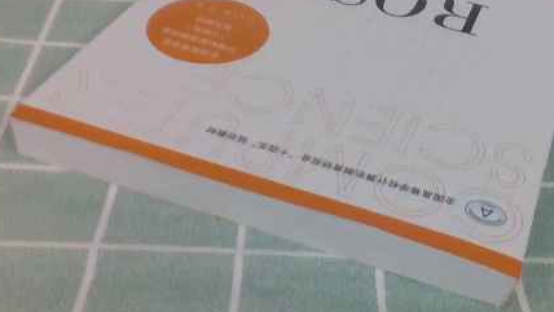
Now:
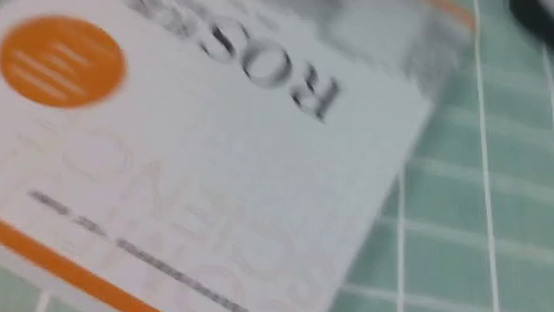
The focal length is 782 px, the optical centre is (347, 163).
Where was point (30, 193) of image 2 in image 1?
[206, 130]
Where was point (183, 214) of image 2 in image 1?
[358, 127]
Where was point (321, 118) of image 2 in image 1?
[471, 34]
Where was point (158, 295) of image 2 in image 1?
[355, 196]
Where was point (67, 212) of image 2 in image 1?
[245, 140]
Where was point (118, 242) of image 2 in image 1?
[301, 158]
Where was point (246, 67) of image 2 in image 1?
[383, 8]
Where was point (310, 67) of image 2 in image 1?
out of view
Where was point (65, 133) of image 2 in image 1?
[225, 81]
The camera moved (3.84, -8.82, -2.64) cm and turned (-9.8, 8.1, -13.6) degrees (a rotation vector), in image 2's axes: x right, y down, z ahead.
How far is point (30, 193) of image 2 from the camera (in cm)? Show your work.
Same point in image 1: (206, 130)
Lens distortion: small
With the camera's turn undone = (206, 130) rotated by (9.8, -8.1, 13.6) degrees = (113, -57)
Disparity in y = -57 − 193 = -250 px
Pixels from centre = -57 − 163 = -220 px
Depth = (focal length × move down − pixels from centre × move ahead) / disparity = (782 × (-8.82) − (-220) × (-2.64)) / (-250) = (-6897.24 − 580.8) / (-250) = -7478.04 / (-250) = 29.9 cm
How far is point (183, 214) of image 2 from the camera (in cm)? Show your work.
Same point in image 1: (358, 127)
Lens distortion: small
With the camera's turn undone = (358, 127) rotated by (9.8, -8.1, 13.6) degrees = (271, -19)
Disparity in y = -19 − 214 = -233 px
Pixels from centre = -19 − 163 = -182 px
Depth = (focal length × move down − pixels from centre × move ahead) / disparity = (782 × (-8.82) − (-182) × (-2.64)) / (-233) = (-6897.24 − 480.48) / (-233) = -7377.72 / (-233) = 31.7 cm
